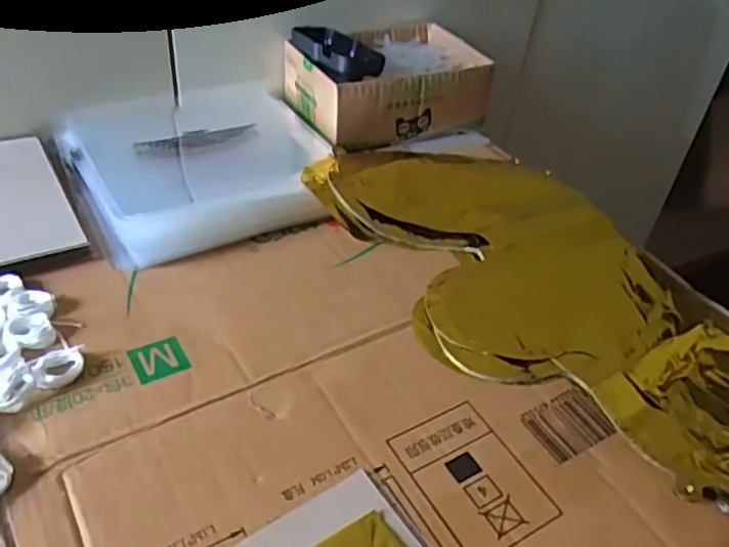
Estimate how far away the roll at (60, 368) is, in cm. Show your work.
Endpoints: (33, 378), (84, 358)
Real size ≈ 3.4 cm
Size in the image = √((84 − 33)² + (378 − 358)²) = 55 px
Focal length ≈ 680 px
Depth = focal length × real size / size in the image = 680 × 3.4 / 55 = 42.0 cm
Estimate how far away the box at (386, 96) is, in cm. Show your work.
Endpoints: (283, 95), (492, 76)
Real size ≈ 22.0 cm
Size in the image = √((492 − 283)² + (95 − 76)²) = 210 px
Depth = focal length × real size / size in the image = 680 × 22.0 / 210 = 71.2 cm
